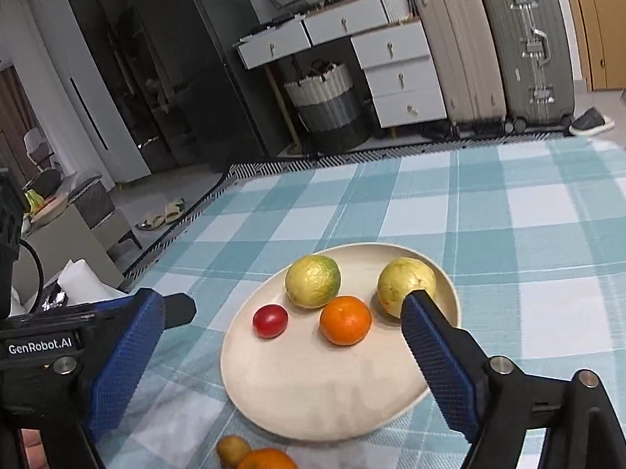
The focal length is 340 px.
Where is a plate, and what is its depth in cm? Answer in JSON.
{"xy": [299, 385], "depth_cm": 28.0}
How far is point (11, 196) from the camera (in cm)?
15.0
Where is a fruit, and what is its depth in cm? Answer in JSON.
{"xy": [345, 320], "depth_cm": 28.8}
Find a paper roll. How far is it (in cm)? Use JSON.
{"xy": [79, 282], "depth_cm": 63.8}
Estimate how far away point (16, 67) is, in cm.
272.6
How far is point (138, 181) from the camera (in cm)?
355.3
